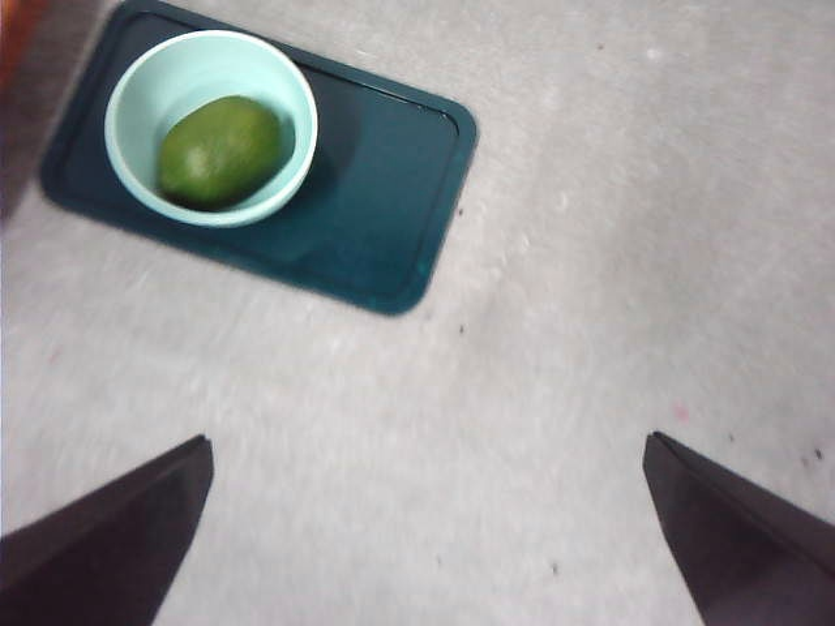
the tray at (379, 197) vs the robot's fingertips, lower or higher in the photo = Higher
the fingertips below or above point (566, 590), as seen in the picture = Above
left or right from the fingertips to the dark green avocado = Left
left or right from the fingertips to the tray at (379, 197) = Left
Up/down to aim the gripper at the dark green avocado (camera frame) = Up
